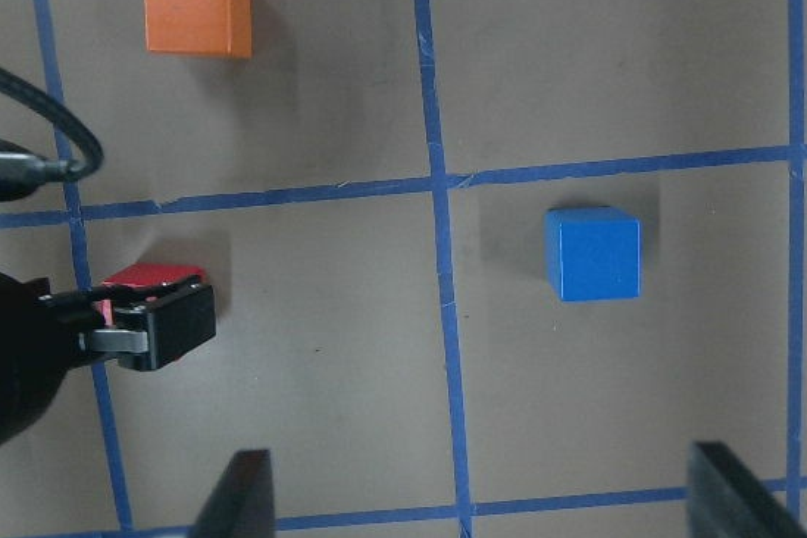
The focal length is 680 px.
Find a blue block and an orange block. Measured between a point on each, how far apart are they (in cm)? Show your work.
Blue block: at (593, 243), depth ≈ 41.1 cm
Orange block: at (197, 5), depth ≈ 39.0 cm
Gap in the image plane ≈ 26.8 cm
Depth gap = 41.1 - 39.0 = 2.1 cm
Total distance = √(gap in the image plane² + depth gap²) = √(26.8² + 2.1²) = 26.9 cm
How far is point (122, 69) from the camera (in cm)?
44.6
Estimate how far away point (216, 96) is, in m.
0.448
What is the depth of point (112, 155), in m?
0.455
